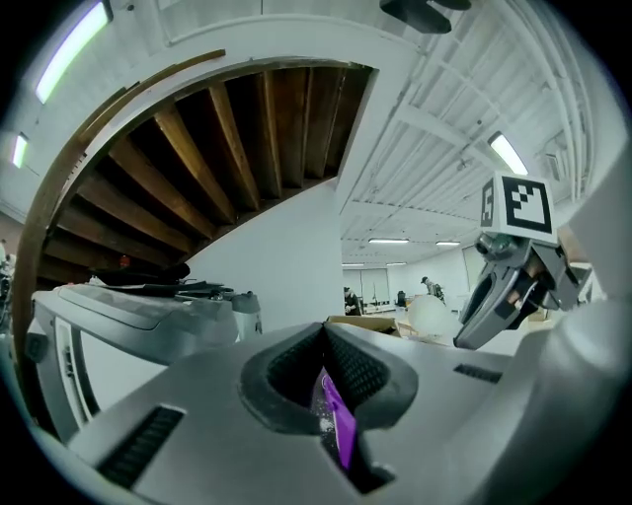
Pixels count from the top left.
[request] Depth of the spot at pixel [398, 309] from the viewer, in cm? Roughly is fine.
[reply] About 467cm
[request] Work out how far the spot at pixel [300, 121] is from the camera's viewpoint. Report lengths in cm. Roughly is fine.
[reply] About 85cm
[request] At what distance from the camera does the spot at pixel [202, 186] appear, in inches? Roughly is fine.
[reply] About 32in
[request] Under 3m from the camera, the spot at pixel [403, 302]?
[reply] No
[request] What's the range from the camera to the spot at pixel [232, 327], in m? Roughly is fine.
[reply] About 0.39m
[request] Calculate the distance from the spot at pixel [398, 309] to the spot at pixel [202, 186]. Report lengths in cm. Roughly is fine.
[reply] About 581cm
